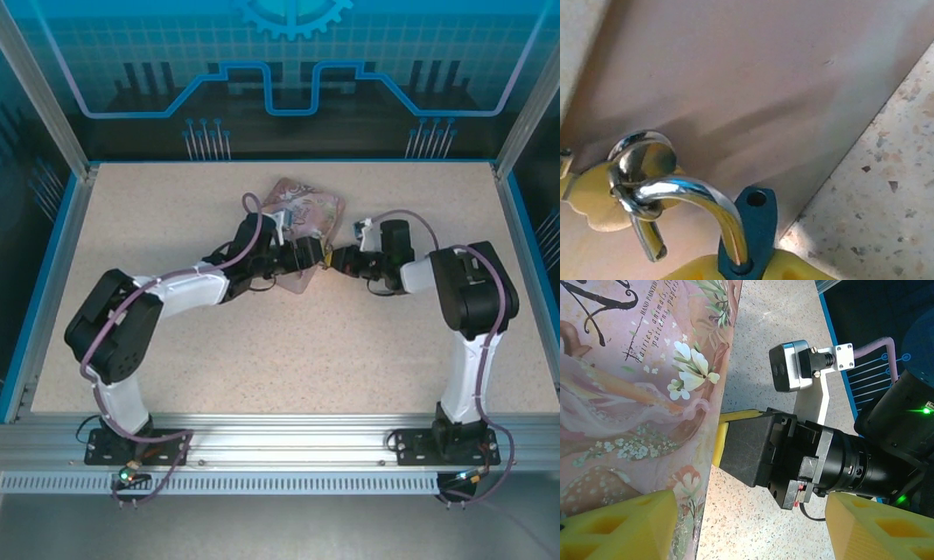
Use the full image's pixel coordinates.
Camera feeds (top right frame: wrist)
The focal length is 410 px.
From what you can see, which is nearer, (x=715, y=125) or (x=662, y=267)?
(x=715, y=125)

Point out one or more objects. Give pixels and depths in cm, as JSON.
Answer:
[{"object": "pink tin", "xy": [751, 5], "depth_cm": 7.5}, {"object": "padlock", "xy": [754, 225], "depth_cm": 9.2}, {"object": "shackle", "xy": [699, 193], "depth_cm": 7.7}]

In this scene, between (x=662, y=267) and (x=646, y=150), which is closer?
(x=646, y=150)

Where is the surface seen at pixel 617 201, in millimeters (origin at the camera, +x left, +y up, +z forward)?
(25, -12, 81)

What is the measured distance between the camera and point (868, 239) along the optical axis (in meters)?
0.10

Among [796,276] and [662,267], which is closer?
[796,276]

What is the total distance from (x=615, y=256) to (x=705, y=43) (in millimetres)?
56

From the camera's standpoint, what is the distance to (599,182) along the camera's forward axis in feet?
0.26

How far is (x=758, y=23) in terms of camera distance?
78mm

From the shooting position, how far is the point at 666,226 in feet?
0.33

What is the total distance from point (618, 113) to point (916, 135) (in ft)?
0.21

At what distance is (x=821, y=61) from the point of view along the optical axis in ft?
0.29

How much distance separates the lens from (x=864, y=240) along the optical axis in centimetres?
10.1

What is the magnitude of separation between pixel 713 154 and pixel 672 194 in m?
0.02

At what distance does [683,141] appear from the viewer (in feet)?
0.29

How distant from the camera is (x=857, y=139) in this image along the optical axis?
10.8cm

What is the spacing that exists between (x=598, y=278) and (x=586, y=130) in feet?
0.15

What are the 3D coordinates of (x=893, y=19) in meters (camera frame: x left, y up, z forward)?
(-0.032, 0.026, 0.088)
